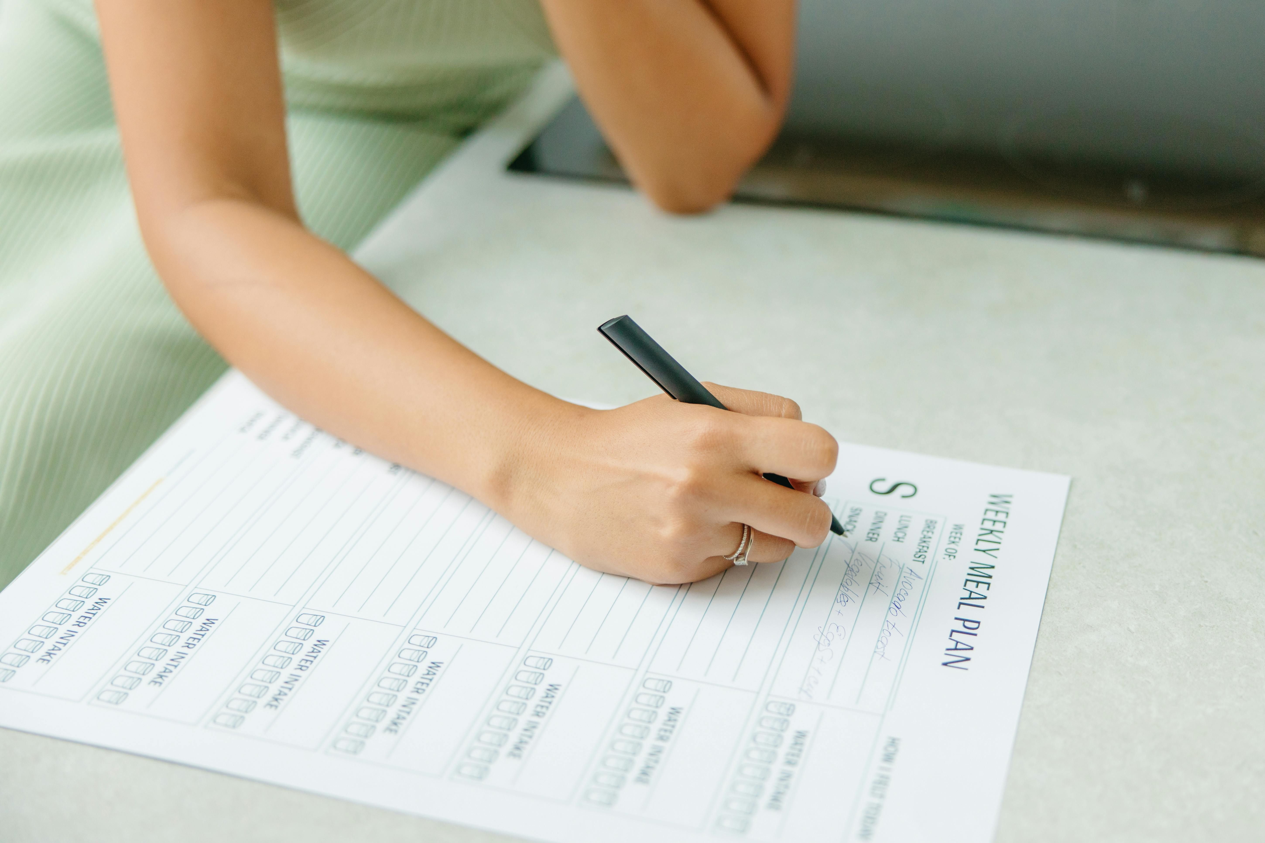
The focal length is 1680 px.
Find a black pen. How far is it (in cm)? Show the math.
Position in the image: (673, 377)
Opposite edges: (610, 321), (843, 531)
Span in pixels = √((843 - 610)² + (531 - 321)²) = 314 px
Actual span ≈ 12.3 cm
Distance = focal length · actual span / span in pixels = 1680 · 12.3 / 314 = 65.8 cm
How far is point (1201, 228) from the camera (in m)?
0.858
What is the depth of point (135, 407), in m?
0.813
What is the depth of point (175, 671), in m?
0.635
